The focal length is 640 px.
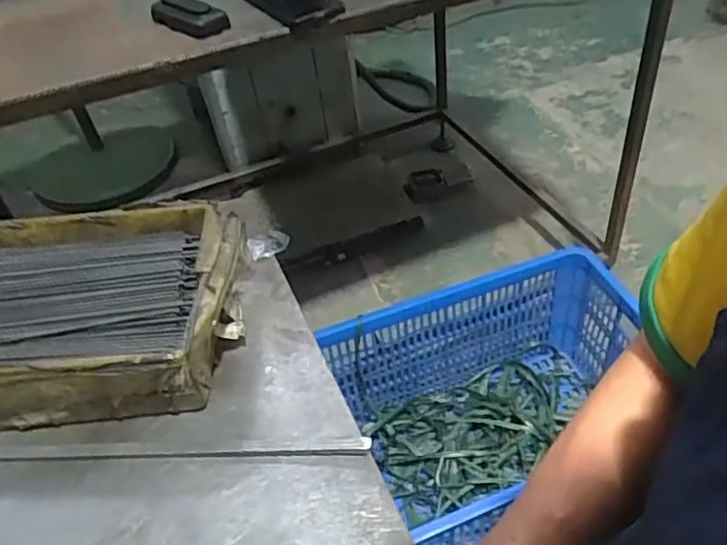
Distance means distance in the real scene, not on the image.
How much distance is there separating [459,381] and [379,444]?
0.210 m

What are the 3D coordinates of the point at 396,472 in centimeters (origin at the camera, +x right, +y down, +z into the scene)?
(6.4, 37.5, 119.3)

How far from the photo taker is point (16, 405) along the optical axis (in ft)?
1.660

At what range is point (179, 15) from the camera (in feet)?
2.751

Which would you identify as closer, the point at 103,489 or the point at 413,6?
the point at 103,489

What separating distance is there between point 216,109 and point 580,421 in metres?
1.669

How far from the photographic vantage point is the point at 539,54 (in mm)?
2381

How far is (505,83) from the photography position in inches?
88.76

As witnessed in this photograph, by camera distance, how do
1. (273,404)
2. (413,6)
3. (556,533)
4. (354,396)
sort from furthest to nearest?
(354,396), (413,6), (273,404), (556,533)

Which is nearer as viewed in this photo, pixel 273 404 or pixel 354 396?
pixel 273 404

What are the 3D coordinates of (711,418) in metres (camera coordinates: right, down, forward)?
(0.151, 0.063, 0.263)

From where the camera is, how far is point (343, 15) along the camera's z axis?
838 mm

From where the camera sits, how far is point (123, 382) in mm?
484

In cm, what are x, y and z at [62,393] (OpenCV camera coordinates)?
(-21.9, 8.9, 49.4)

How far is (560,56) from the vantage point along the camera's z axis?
7.879ft

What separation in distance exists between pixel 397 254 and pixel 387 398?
490mm

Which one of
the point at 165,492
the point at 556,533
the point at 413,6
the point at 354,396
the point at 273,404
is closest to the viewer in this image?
the point at 556,533

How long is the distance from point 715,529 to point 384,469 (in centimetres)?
99.6

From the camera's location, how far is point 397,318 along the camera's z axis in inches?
44.62

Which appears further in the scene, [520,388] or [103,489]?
[520,388]

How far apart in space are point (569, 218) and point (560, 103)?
2.170 feet

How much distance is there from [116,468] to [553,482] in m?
0.319

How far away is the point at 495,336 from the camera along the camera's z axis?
1.274m
